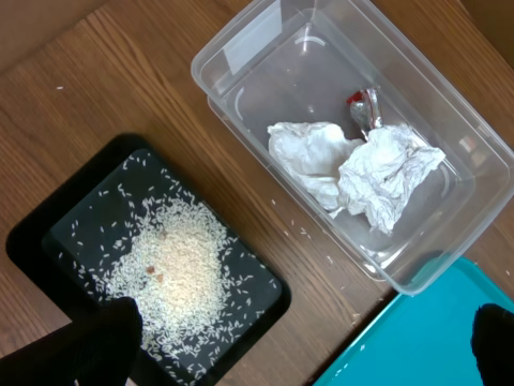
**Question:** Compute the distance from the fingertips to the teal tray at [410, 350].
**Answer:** 0.391m

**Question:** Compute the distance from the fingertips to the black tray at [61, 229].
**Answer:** 0.420m

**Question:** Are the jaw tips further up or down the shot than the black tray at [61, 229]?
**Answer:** down

